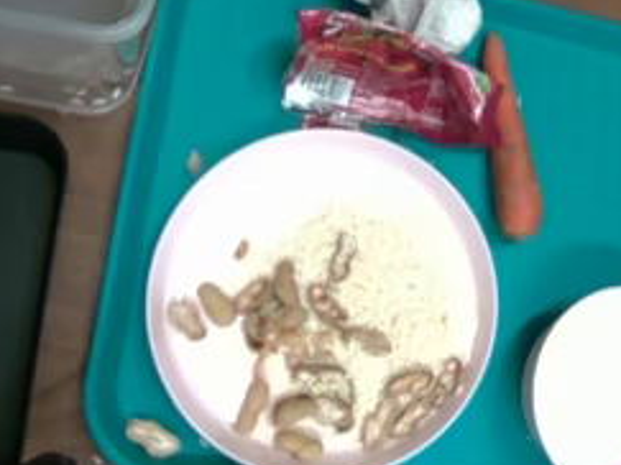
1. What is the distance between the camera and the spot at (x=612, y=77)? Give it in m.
~0.519 m
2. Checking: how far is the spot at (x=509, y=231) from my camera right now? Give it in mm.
~472 mm
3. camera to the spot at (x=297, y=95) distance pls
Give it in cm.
~47.5 cm
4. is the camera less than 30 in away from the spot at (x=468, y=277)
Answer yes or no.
Yes
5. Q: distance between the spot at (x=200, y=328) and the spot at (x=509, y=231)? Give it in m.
~0.178 m
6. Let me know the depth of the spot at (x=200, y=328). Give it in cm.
~45.2 cm
